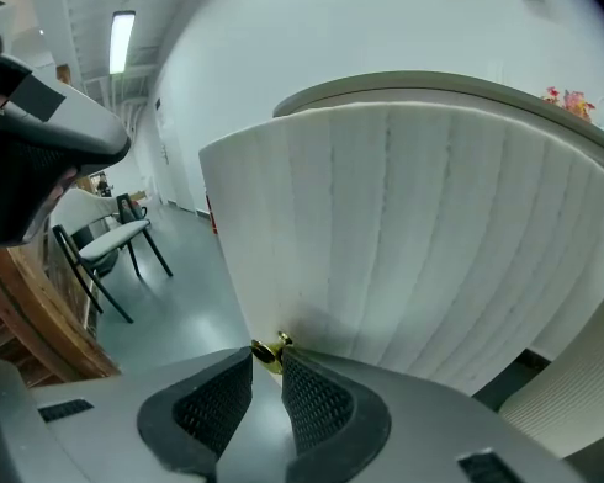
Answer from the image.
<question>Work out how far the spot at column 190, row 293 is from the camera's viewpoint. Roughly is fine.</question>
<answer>0.94 metres</answer>
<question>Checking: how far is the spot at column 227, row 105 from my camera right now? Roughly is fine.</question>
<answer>1.13 metres</answer>
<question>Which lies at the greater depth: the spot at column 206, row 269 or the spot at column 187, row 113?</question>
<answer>the spot at column 187, row 113</answer>
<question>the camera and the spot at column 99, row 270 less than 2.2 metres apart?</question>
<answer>yes</answer>
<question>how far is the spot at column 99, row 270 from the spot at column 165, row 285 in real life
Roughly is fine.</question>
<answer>0.81 metres</answer>
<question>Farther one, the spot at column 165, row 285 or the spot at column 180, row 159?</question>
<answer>the spot at column 180, row 159</answer>
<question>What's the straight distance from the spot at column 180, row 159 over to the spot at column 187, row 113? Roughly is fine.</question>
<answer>0.68 metres</answer>
